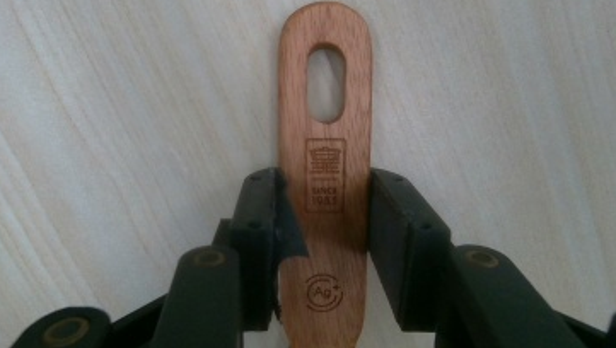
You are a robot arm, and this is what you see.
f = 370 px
1. Tell me how far into the scene the flat wooden handle at 325,161 sits, measured from the camera. Measure in cm. Leave out the unit.
8.9
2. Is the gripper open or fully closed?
Partly open, around an object
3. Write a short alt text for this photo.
Engraved wooden handle between dark gripper fingers
4. Is the surface at 130,98 nearer the camera than the surface at 386,208, or is it the reverse?
surface at 386,208
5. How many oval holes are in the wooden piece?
One
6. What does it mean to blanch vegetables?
Boil briefly, then cool in ice water
7. What is the depth value of the surface at 337,159 in cm? Leave out the unit.
8.9
